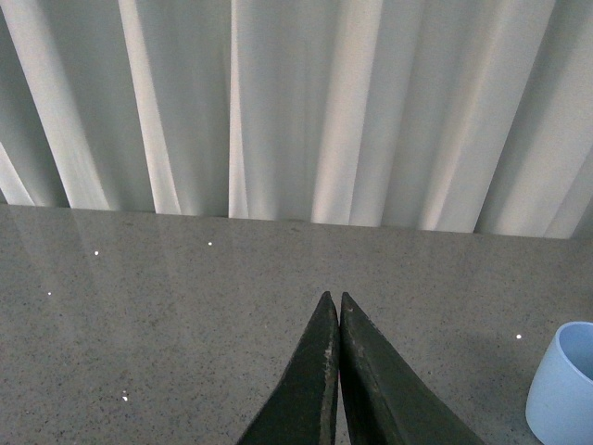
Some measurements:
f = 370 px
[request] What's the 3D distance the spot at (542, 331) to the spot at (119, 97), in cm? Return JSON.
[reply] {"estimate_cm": 68.8}
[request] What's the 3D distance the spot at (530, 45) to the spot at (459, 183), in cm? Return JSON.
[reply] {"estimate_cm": 20.6}
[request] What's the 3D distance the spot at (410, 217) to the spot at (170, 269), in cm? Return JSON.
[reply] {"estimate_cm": 42.2}
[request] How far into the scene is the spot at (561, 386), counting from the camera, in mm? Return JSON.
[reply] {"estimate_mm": 303}
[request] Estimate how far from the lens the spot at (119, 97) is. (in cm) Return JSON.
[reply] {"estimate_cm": 58.1}
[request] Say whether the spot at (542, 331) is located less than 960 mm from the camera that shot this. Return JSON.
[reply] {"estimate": true}
